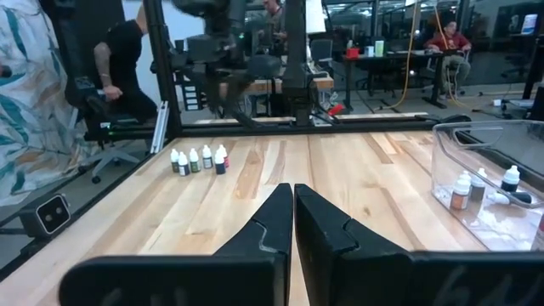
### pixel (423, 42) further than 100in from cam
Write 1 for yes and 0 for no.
1

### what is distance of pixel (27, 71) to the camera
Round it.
Approximately 241cm.

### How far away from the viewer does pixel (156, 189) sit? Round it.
Estimated at 51cm.

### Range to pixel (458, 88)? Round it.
Pixel (458, 88) sits about 419cm away.

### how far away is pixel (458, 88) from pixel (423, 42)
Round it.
Roughly 94cm in a straight line.

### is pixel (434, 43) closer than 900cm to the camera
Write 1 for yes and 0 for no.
1

